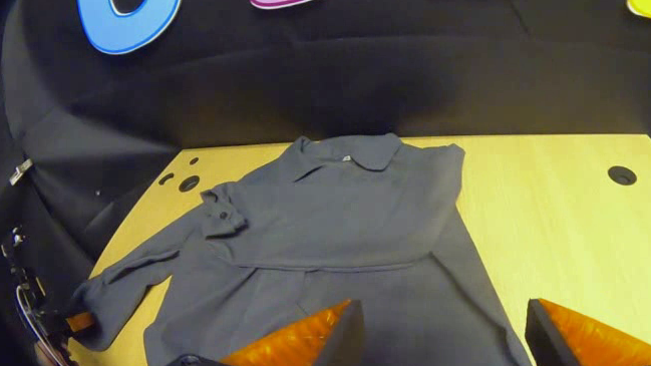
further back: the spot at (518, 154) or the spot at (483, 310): spot at (518, 154)
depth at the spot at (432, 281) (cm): 36.2
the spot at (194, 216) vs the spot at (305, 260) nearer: spot at (305, 260)
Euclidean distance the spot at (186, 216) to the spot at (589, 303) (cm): 69.1
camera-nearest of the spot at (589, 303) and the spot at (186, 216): spot at (589, 303)
